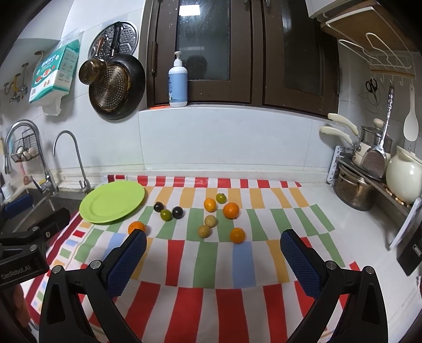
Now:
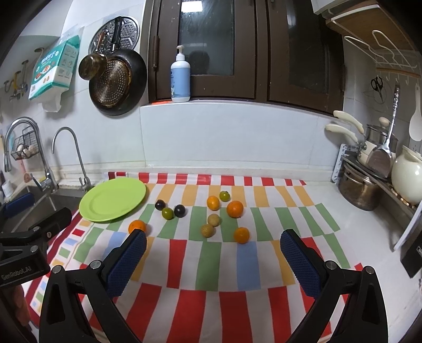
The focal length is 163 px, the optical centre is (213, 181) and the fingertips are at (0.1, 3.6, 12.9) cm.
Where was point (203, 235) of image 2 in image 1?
[200, 235]
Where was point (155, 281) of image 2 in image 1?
[154, 279]
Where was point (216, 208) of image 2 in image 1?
[213, 210]
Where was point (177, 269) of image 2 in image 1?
[175, 268]
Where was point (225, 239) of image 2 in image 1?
[221, 240]
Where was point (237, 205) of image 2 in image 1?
[233, 207]
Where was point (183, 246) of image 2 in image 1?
[181, 246]
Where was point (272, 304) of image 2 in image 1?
[267, 301]
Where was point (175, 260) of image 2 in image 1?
[173, 259]
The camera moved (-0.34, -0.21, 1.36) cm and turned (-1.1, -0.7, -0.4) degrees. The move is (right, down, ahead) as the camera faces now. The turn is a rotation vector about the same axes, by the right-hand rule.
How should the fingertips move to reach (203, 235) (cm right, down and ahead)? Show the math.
In image 1: (200, 235)
Lens distortion: small
Without the rotation = (200, 235) rotated by (1.1, 0.7, 0.4) degrees = (202, 231)
Parallax in y = 231 − 235 = -4 px, too small to triangulate
Depth ≈ 32.1 cm
Right of the camera ≈ -2.2 cm
Down from the camera ≈ 11.0 cm
From the fingertips = (right, down, depth) − fingertips = (-2.2, 11.0, 32.1) − (0.1, 3.6, 12.9) = (-2.3, 7.4, 19.2) cm
Between the fingers? no
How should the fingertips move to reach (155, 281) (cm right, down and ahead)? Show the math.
In image 1: (154, 279)
Lens distortion: too large to triangulate
Depth ≈ 22.4 cm
Right of the camera ≈ -9.8 cm
Down from the camera ≈ 16.8 cm
From the fingertips = (right, down, depth) − fingertips = (-9.8, 16.8, 22.4) − (0.1, 3.6, 12.9) = (-9.9, 13.2, 9.5) cm
Between the fingers? no
